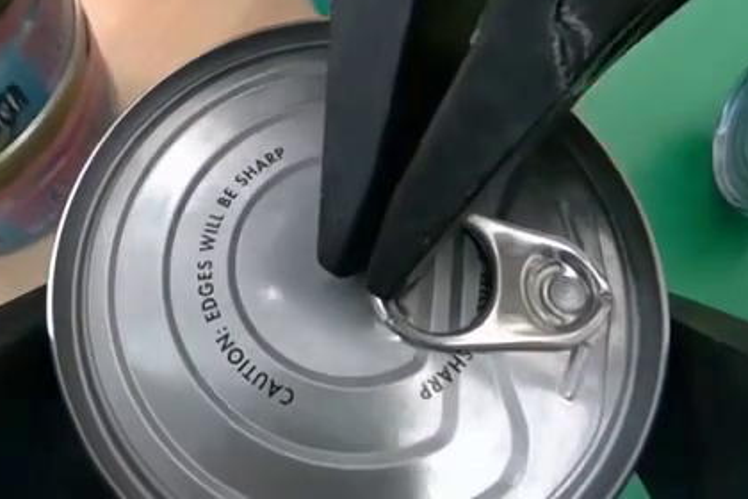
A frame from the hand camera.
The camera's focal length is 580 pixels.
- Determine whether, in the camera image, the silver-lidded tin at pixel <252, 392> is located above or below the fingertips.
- Below
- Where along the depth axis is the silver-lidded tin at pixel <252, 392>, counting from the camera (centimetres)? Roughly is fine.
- About 7 cm
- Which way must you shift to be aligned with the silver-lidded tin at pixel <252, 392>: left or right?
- Left
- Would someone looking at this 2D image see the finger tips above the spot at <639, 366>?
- Yes
